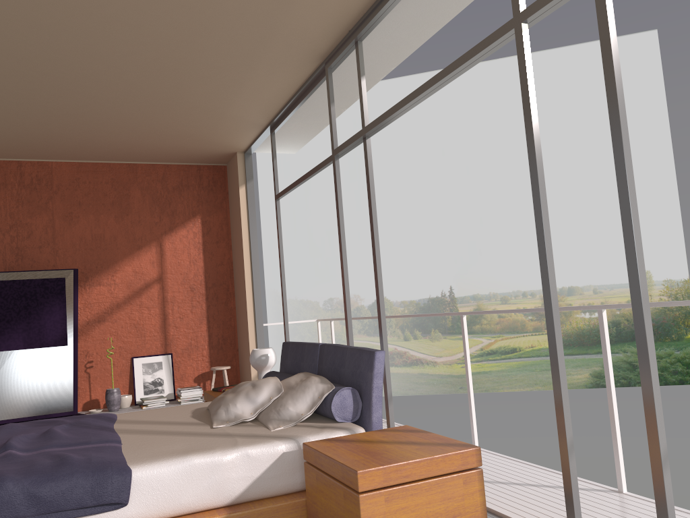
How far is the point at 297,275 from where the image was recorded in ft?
81.8

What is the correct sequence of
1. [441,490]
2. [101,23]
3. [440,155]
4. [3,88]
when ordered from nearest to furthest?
[441,490] < [101,23] < [3,88] < [440,155]

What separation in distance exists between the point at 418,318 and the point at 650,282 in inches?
330

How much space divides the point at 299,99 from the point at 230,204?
2.47 meters

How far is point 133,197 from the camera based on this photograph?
7.21m

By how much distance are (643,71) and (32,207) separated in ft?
70.8

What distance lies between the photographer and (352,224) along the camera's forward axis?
24397 mm

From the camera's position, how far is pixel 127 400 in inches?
264

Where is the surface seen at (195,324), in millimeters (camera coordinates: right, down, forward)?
(-1840, 806, 7332)

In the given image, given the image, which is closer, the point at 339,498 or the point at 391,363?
the point at 339,498

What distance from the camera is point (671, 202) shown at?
21.1 meters

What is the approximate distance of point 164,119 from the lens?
5.85 meters

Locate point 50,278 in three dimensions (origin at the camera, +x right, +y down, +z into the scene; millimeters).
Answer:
(-3152, 213, 6404)

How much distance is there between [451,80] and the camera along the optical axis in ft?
10.8

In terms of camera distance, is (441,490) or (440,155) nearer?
(441,490)

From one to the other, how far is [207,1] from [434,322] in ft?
66.8

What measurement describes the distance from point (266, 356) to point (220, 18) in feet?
8.38

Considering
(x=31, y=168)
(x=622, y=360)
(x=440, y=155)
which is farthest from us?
(x=440, y=155)

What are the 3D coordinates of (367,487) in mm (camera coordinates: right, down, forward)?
(85, 860, 2247)

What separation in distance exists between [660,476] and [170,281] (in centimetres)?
610

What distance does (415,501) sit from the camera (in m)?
2.32

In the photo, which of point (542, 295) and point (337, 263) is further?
point (337, 263)

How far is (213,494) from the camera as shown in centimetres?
272
